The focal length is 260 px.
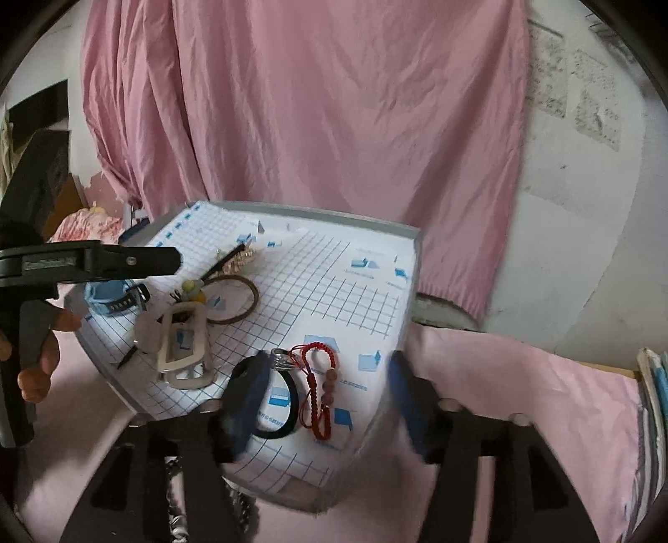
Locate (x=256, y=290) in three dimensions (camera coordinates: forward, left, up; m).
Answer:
(0.219, 0.064, 0.001)

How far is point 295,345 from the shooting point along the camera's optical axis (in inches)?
7.09

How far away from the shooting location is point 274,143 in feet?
2.140

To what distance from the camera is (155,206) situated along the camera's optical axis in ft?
2.014

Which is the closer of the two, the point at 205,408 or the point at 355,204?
the point at 205,408

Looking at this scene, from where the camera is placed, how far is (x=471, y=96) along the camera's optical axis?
1.205ft

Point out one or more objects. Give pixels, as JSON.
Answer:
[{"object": "red bracelet", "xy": [321, 388]}, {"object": "tray", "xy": [413, 250]}]

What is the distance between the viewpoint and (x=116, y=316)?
204mm

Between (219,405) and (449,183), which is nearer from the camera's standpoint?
(219,405)

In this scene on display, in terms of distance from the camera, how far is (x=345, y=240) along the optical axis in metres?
0.273

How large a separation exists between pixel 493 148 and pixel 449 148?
4.32 inches

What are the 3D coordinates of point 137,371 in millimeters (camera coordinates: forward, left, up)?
(158, 157, -65)

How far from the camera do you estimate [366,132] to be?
1.706 ft

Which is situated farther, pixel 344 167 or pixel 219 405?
pixel 344 167

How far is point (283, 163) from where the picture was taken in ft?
2.247

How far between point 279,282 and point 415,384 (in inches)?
6.56

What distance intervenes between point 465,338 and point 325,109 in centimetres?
60.6

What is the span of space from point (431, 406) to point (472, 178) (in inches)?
24.08
